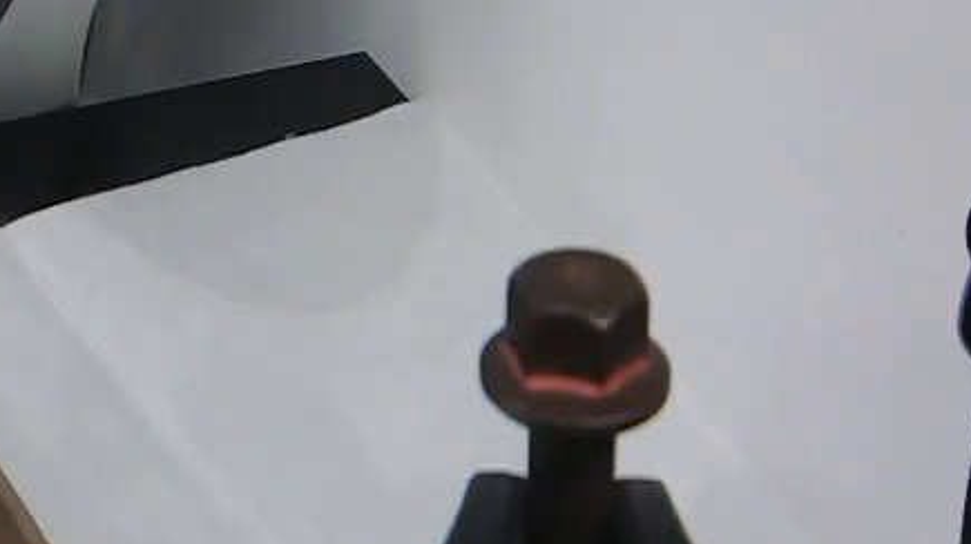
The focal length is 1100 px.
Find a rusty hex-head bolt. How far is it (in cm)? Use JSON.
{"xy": [577, 362], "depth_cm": 9.8}
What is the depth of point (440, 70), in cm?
61.7
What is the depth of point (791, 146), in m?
0.51
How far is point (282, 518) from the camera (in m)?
0.42
